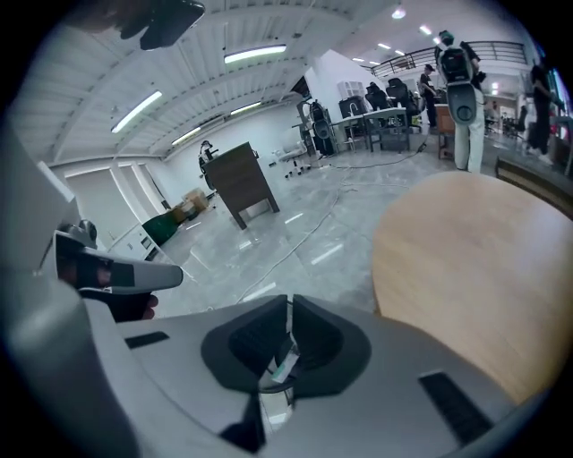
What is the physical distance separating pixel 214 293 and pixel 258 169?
1.078m

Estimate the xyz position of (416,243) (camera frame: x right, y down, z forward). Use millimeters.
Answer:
(155, 16, 130)

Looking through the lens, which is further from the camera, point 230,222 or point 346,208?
point 230,222

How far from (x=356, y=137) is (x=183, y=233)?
4.481 metres

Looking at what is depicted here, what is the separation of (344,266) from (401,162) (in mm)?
1847

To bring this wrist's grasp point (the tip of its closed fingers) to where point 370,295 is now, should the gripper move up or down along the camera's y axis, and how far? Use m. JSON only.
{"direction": "down", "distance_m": 0.216}

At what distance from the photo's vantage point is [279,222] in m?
1.238

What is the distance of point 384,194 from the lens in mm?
1002

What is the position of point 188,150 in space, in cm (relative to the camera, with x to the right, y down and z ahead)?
(-402.0, -317.1, 417.7)

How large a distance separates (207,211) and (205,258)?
228.7 cm

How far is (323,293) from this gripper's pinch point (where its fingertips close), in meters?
0.544

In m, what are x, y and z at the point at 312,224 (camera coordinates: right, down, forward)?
(0.168, -0.043, 1.024)

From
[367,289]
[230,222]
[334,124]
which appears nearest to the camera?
[367,289]

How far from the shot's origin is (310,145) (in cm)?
408.5

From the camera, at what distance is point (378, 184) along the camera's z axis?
1.164 metres

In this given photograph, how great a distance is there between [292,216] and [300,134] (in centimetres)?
197.9

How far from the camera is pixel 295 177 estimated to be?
92.88 inches

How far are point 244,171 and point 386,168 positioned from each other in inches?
65.55

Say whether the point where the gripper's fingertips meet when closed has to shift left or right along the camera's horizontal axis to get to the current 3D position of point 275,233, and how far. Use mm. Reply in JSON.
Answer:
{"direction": "left", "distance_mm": 115}

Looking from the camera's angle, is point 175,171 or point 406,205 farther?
point 175,171

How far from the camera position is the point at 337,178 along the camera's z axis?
162.9 centimetres

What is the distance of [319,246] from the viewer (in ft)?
2.695

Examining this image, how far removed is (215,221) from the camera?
207.6 centimetres

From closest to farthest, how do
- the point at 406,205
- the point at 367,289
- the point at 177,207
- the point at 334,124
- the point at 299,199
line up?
the point at 406,205, the point at 367,289, the point at 299,199, the point at 334,124, the point at 177,207

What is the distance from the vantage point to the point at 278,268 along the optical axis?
790 millimetres

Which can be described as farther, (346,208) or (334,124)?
(334,124)

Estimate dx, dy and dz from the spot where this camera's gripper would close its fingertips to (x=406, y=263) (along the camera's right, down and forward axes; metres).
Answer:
(0.135, -0.017, 0.014)
